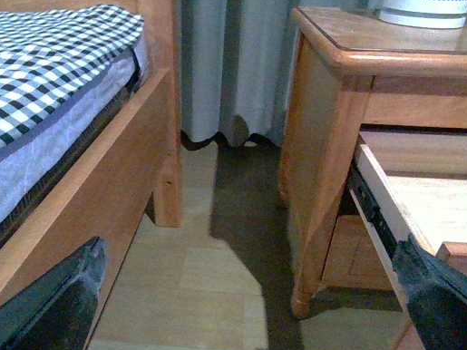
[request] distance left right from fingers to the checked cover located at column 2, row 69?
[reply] Left: 20.2 cm
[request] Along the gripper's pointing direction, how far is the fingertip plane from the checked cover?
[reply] 25.3 cm
